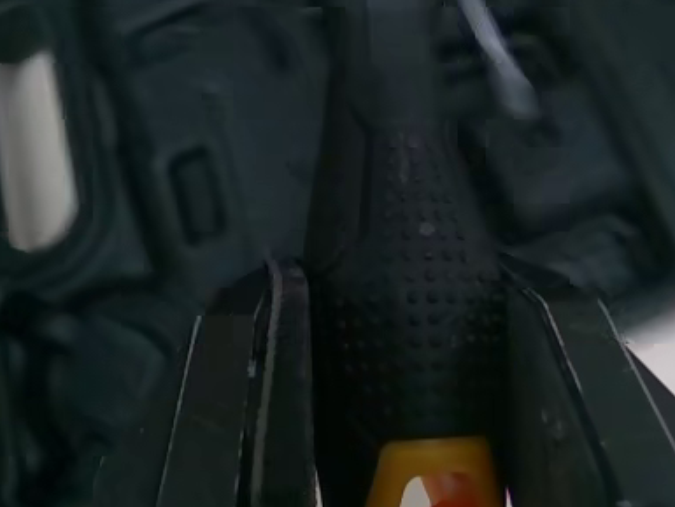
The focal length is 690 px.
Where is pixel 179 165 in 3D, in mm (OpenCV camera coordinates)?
(-44, -25, 190)

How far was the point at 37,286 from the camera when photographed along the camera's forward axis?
0.18m

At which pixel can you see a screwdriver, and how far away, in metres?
(407, 274), 0.081 metres

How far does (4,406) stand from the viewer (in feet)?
0.57

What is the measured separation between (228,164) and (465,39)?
0.07 m

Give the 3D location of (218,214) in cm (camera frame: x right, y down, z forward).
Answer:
(-3.2, -1.1, 18.5)

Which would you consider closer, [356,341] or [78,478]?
[356,341]

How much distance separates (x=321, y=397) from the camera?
8.3 cm

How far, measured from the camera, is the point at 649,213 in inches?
5.97

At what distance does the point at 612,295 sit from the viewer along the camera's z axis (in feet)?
0.50

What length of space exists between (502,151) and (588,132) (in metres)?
0.02

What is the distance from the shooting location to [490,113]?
0.17 metres

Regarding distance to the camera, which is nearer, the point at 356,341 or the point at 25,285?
the point at 356,341

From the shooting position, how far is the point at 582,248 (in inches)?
6.08

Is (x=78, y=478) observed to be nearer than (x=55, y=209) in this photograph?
Yes

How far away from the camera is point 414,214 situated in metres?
0.08

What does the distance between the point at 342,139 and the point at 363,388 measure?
0.109 ft

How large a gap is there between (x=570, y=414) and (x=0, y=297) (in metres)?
0.16
